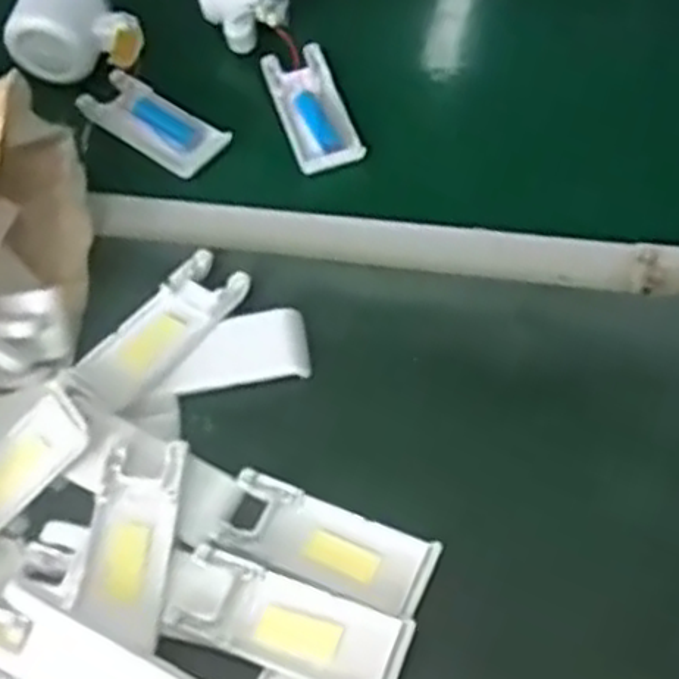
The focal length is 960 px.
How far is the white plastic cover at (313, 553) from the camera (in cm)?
44.8
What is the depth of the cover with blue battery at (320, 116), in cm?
60.6
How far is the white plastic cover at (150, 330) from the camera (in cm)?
51.2
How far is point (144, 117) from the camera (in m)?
0.601
